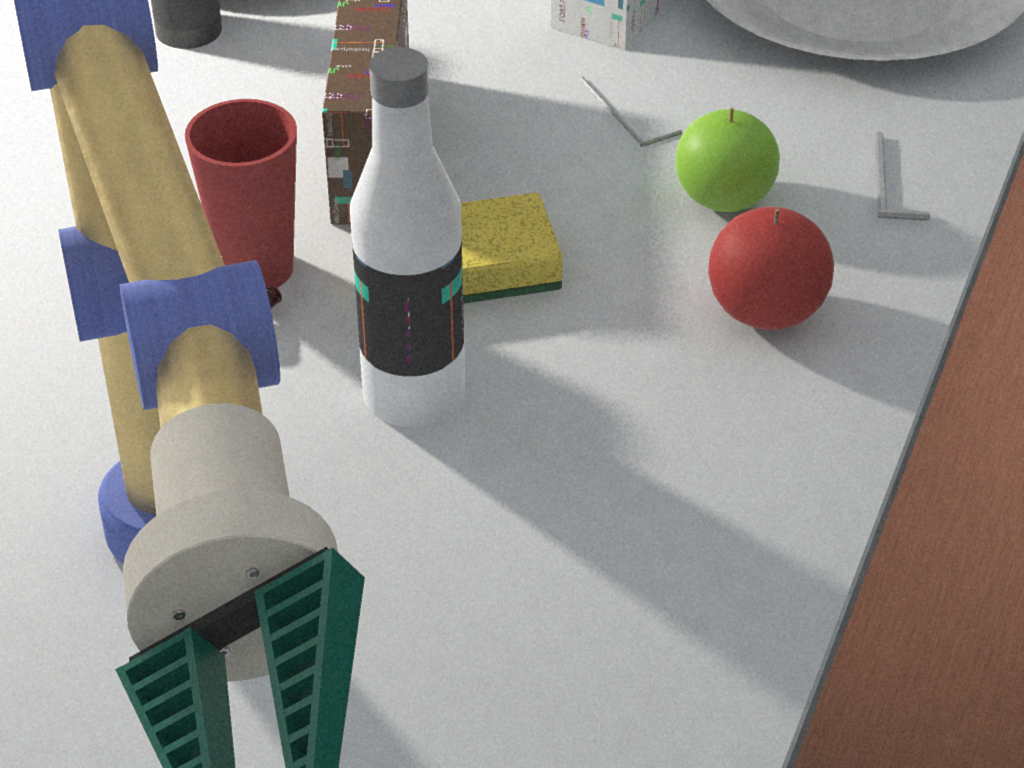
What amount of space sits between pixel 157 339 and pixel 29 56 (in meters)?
0.167

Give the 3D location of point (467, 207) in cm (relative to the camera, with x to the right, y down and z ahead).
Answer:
(-2.8, -11.0, 132.1)

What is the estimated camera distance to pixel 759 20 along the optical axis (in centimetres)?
149.7

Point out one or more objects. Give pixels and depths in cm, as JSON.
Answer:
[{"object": "cup", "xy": [247, 190], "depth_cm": 123.9}]

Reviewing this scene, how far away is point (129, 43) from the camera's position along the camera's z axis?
38.37 inches

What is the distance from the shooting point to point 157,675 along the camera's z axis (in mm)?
797

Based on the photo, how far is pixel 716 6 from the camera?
1487 mm

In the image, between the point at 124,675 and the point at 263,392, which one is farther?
the point at 263,392

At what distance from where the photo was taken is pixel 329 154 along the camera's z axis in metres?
1.313

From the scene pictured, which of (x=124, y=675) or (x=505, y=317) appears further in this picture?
(x=505, y=317)

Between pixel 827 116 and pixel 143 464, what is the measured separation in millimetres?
573

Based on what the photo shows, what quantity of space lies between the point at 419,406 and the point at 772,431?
203 mm

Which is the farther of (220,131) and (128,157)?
(220,131)

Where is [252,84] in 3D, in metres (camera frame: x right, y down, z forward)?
(-0.179, -0.207, 1.464)

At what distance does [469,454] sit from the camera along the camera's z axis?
3.945 ft

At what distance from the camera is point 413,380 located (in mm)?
1193

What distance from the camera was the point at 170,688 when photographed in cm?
80.1

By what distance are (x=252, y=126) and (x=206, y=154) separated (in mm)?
33
